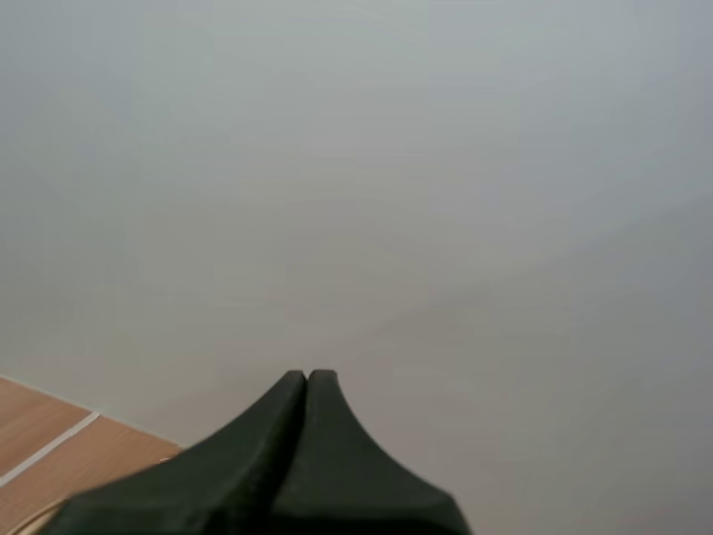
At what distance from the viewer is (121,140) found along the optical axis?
0.459m

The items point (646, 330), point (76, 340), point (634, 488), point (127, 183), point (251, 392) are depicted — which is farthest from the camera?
point (76, 340)

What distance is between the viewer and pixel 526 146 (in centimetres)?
36.4

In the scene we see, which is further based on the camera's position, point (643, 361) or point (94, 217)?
point (94, 217)

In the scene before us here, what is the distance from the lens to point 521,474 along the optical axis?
44.7cm

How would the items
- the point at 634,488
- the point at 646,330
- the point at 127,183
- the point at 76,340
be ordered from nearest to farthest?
the point at 646,330
the point at 634,488
the point at 127,183
the point at 76,340

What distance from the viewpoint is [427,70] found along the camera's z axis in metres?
0.366

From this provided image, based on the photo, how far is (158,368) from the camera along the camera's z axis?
21.33 inches

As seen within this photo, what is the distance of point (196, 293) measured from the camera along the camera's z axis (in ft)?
1.621

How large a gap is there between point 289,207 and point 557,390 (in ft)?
1.043

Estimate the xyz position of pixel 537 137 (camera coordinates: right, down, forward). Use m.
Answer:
(0.150, -0.113, 0.360)

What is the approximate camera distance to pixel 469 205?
389 millimetres

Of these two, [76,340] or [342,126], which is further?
[76,340]

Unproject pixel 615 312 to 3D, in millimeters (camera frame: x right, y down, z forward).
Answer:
(229, 36, 383)

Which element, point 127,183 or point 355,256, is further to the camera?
point 127,183

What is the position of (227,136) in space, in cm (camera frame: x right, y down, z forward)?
(-13.0, -13.4, 42.7)

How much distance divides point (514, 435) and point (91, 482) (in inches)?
18.30

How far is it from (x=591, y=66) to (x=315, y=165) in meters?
0.244

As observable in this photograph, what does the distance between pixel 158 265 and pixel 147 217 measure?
56mm

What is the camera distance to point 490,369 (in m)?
0.427

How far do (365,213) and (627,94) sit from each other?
0.770ft

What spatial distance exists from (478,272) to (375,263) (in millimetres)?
98

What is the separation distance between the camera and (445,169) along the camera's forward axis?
15.19 inches
